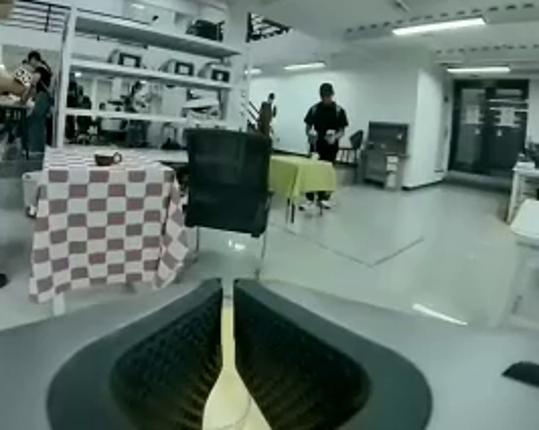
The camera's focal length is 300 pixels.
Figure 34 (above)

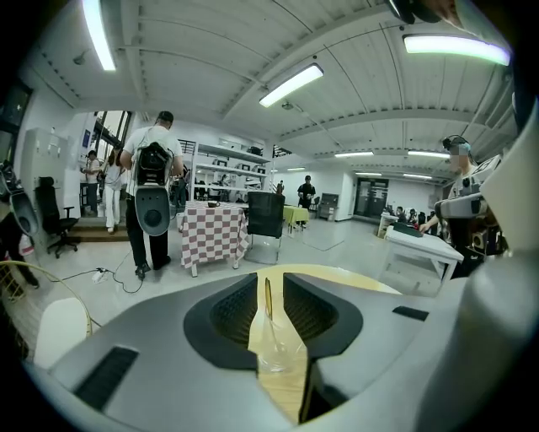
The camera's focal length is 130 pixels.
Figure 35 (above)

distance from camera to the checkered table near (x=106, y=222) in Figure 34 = 1.3 m.
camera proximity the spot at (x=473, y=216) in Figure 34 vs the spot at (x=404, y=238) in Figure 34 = The spot at (x=404, y=238) in Figure 34.
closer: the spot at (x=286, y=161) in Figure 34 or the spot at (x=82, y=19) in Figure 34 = The spot at (x=82, y=19) in Figure 34.
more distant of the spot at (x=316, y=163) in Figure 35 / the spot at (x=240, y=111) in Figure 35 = The spot at (x=316, y=163) in Figure 35.
